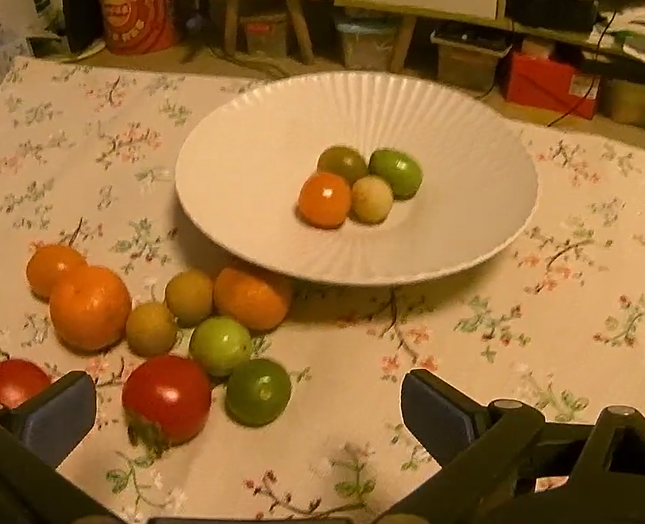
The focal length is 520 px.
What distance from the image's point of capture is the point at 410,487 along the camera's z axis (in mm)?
156

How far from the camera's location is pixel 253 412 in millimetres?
166

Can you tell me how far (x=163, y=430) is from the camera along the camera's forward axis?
0.154m

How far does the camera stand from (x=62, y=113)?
34.0 centimetres

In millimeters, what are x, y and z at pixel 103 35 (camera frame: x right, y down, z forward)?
(-529, -569, 1127)

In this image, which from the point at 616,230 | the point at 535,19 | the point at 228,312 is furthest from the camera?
the point at 535,19

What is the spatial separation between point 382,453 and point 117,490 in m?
0.089

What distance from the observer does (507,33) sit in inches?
34.68

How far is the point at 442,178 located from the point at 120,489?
0.204 metres

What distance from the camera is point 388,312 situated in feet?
0.683

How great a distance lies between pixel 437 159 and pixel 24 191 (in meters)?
0.237

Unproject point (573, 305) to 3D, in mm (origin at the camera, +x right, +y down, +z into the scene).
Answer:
(111, 19, 209)

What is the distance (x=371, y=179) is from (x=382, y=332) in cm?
7.7

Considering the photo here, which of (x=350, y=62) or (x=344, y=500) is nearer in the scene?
(x=344, y=500)

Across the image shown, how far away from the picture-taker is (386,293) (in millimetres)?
217

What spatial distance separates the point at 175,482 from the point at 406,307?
11.2 cm

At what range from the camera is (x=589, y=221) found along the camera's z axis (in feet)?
0.824

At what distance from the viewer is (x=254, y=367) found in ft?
0.557

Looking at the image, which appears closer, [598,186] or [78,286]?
[78,286]

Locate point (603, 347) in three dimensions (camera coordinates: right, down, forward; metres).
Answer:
(0.117, 0.035, 0.192)

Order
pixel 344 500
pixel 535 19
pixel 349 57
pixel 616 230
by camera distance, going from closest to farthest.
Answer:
1. pixel 344 500
2. pixel 616 230
3. pixel 535 19
4. pixel 349 57

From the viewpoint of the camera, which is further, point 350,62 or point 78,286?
point 350,62

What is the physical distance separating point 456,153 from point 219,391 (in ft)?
0.561
